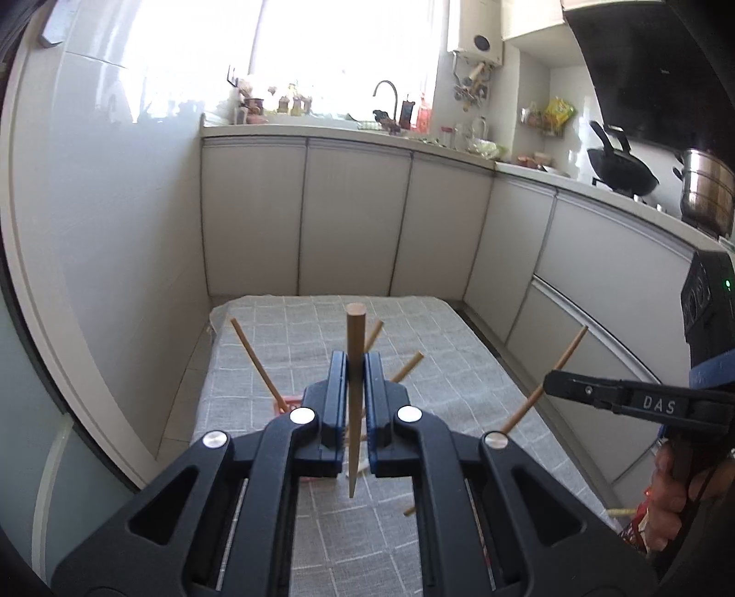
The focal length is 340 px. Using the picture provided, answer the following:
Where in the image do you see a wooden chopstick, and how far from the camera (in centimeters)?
(355, 331), 9.8 centimeters

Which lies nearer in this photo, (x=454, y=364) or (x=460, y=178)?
(x=454, y=364)

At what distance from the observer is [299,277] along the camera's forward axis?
3.653 feet

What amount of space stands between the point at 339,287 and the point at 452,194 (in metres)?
0.610

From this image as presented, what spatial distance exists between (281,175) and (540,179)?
0.920 metres

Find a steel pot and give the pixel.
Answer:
[708,193]

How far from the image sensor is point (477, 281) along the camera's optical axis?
1220mm

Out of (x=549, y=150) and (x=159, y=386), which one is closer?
(x=159, y=386)

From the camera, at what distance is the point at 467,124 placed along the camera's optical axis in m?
1.387

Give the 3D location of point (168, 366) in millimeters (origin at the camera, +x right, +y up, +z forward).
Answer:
(-535, -223, 672)

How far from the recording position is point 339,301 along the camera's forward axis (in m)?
0.711

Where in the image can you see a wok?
[620, 175]

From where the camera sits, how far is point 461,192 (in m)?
1.073

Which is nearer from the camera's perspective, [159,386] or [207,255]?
[159,386]

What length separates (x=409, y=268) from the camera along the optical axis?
1194 mm

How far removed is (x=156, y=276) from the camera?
0.617 m

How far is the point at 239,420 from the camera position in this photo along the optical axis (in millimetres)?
364

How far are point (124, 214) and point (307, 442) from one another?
2.057ft

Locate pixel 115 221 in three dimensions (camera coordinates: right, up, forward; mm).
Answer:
(-472, 134, 402)

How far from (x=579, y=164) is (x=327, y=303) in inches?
58.08
